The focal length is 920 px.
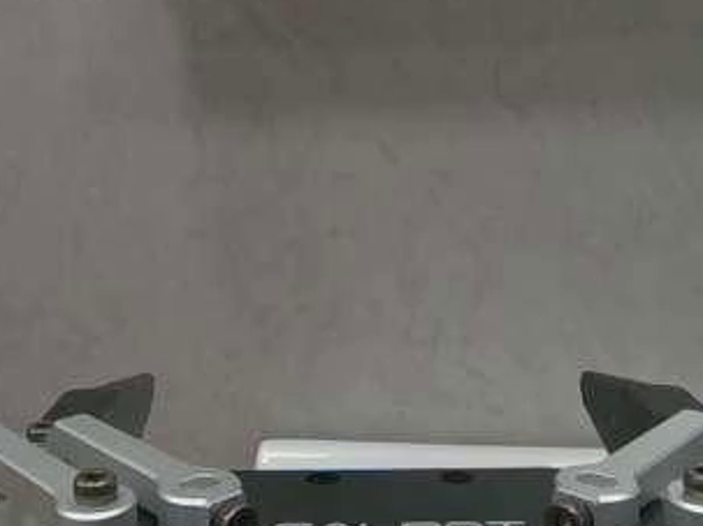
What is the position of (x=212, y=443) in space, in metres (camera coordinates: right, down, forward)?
(-0.105, 0.134, 0.692)

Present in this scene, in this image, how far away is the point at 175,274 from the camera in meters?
0.665

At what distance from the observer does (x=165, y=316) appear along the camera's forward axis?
67.3 cm

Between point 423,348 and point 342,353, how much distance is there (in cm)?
5.9

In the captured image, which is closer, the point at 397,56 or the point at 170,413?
the point at 397,56

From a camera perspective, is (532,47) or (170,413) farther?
(170,413)

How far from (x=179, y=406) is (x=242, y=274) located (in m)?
0.113

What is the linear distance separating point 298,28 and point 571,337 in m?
0.290

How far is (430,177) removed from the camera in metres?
0.636

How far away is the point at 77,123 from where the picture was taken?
0.647 meters

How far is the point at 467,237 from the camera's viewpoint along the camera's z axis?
2.111ft

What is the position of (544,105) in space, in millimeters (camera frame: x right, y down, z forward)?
(131, -108, 620)

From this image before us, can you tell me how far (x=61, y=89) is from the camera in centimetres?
64.2

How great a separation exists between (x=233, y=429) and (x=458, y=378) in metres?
0.171

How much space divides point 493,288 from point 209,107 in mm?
237

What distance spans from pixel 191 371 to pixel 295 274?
109mm

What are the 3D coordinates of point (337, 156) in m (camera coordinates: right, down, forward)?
(-0.010, -0.076, 0.638)

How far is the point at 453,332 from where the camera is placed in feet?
2.162

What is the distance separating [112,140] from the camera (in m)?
0.647

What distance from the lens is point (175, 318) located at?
2.206 feet

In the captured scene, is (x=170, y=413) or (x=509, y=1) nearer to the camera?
(x=509, y=1)
